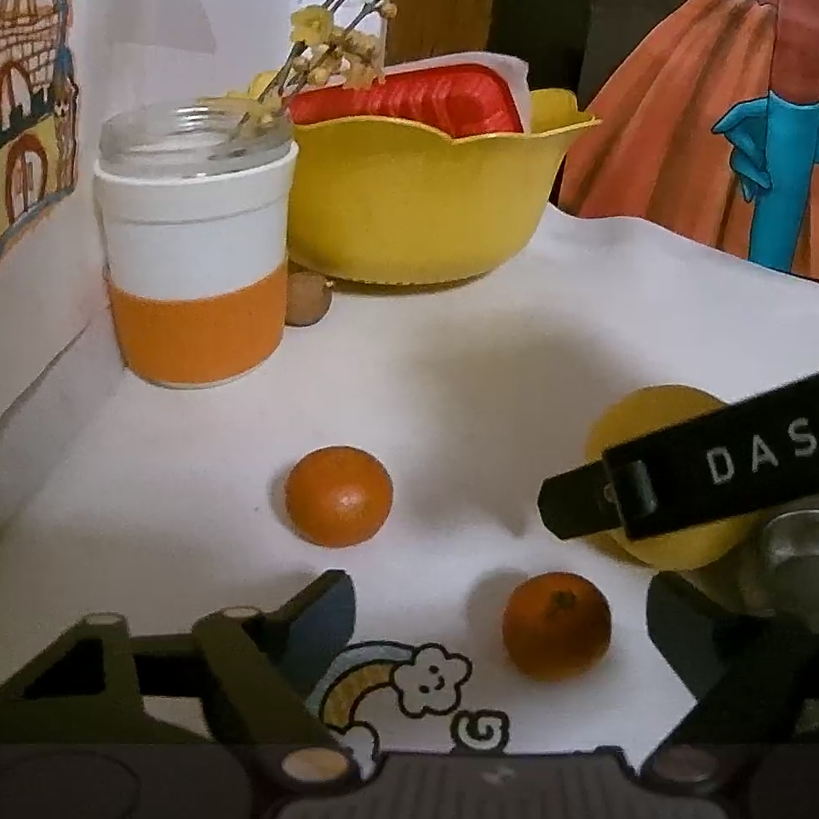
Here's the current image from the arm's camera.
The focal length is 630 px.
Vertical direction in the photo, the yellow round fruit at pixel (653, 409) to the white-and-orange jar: up.
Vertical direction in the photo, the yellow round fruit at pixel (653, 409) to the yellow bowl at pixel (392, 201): up.
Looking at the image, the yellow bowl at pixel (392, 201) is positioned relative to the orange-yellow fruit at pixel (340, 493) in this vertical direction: up.
